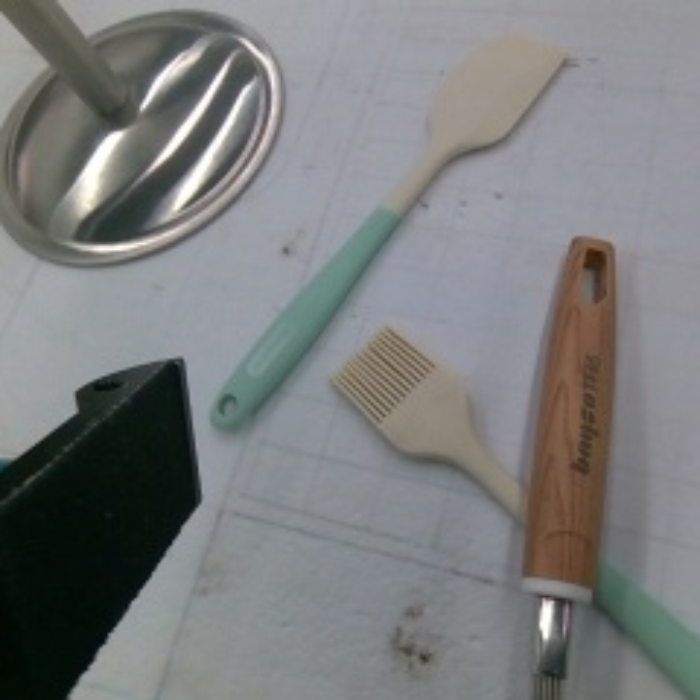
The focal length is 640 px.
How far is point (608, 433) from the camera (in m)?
0.195
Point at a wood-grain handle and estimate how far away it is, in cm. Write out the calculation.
Position in the image: (578, 371)
Endpoints: (539, 414), (612, 421)
Size in pixels = √((612 − 539)² + (421 − 414)²) = 73 px
Real size ≈ 2.2 cm
Depth = focal length × real size ÷ size in pixels = 640 × 2.2 ÷ 73 = 19.3 cm
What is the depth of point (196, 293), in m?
0.260
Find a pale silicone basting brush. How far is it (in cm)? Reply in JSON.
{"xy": [409, 398], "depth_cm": 22.1}
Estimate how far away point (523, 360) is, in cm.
22.6
